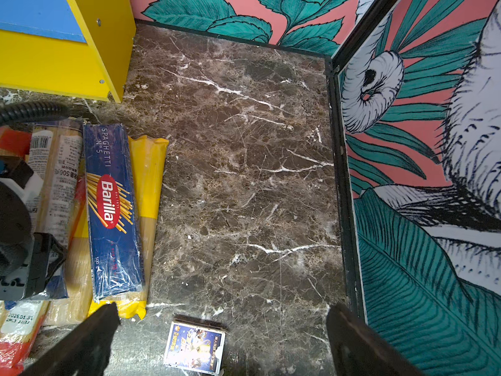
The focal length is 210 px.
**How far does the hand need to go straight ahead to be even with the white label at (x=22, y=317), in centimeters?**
13.0 cm

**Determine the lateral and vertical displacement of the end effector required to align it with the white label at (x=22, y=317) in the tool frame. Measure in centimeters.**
28.5 cm left, 19.4 cm down

